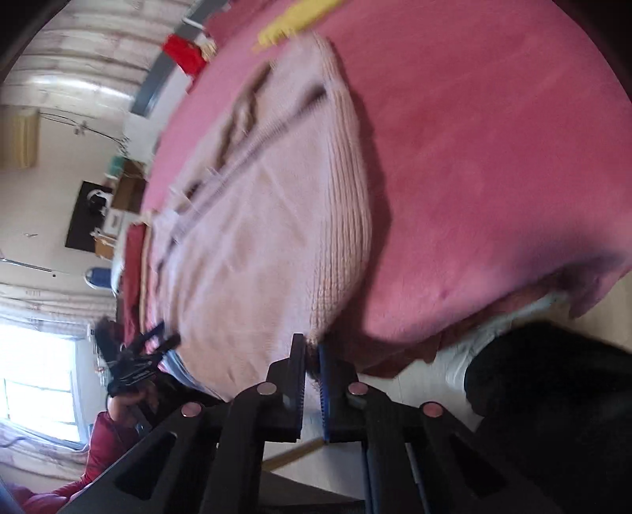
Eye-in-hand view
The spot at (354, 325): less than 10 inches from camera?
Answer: Yes.
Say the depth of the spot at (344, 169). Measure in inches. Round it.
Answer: 5 inches.
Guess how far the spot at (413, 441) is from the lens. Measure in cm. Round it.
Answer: 6 centimeters.
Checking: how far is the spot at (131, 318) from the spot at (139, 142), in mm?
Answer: 2167 millimeters.
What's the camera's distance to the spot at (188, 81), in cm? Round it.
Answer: 132 centimeters.
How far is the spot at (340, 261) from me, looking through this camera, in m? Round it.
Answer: 0.13 meters.
